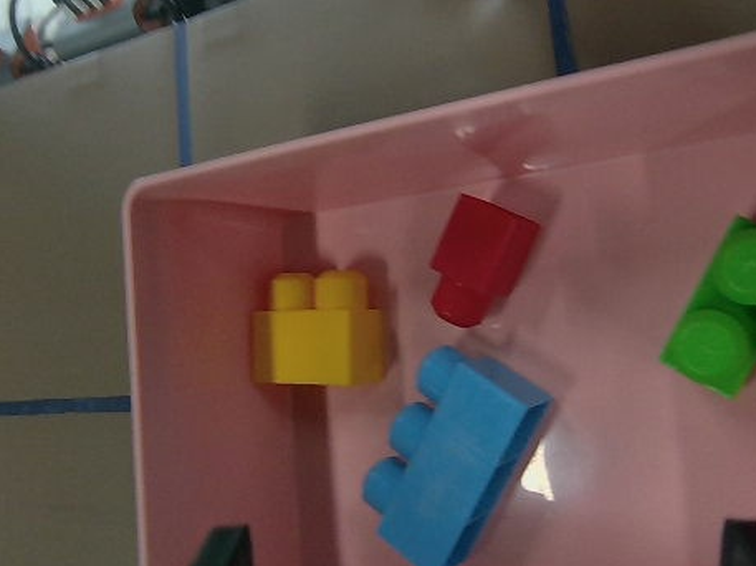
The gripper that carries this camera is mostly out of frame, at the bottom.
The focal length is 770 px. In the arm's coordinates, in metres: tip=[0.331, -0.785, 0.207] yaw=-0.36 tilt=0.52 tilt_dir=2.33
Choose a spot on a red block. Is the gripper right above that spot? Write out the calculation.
Red block: at (485, 242)
Where the gripper would land: (667, 441)
Offset right in the picture ≈ -0.070 m
Offset up in the picture ≈ 0.090 m
Picture right, in the arm's axes = (cos(yaw), sin(yaw)) = (cos(-0.36), sin(-0.36)) = (0.936, -0.352)
Picture up, in the arm's axes = (-sin(yaw), cos(yaw)) = (0.352, 0.936)
Move = offset right × picture right + offset up × picture up = -0.070 × (0.936, -0.352) + 0.090 × (0.352, 0.936) = (-0.034, 0.109) m
Goal = tip + move = (0.331, -0.785) + (-0.034, 0.109) = (0.297, -0.676) m
Length of the move = √((-0.034)² + 0.109²) = 0.114 m
Lined up (within 0.02 m)? 0.114 ≥ 0.02, so no
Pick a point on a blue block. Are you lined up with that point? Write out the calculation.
Blue block: at (434, 494)
Where the gripper would land: (667, 441)
Offset right in the picture ≈ -0.098 m
Offset up in the picture ≈ -0.023 m
Picture right, in the arm's axes = (cos(yaw), sin(yaw)) = (cos(-0.36), sin(-0.36)) = (0.936, -0.352)
Picture up, in the arm's axes = (-sin(yaw), cos(yaw)) = (0.352, 0.936)
Move = offset right × picture right + offset up × picture up = -0.098 × (0.936, -0.352) + (-0.023) × (0.352, 0.936) = (-0.100, 0.013) m
Goal = tip + move = (0.331, -0.785) + (-0.100, 0.013) = (0.231, -0.772) m
Length of the move = √((-0.100)² + 0.013²) = 0.101 m
Lined up (within 0.02 m)? 0.101 ≥ 0.02, so no
